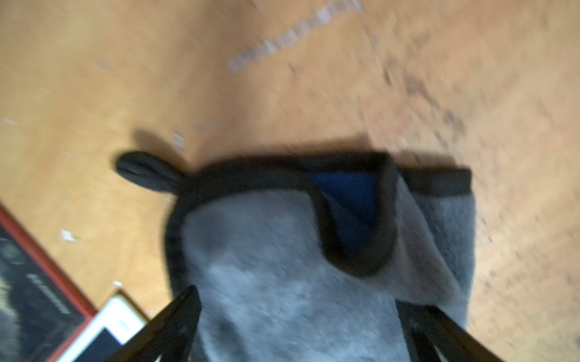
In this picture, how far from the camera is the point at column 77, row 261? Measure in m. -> 0.140 m.
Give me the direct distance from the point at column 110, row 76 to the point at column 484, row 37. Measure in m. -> 0.179 m.
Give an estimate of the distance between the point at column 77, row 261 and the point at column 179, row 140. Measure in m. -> 0.116 m.
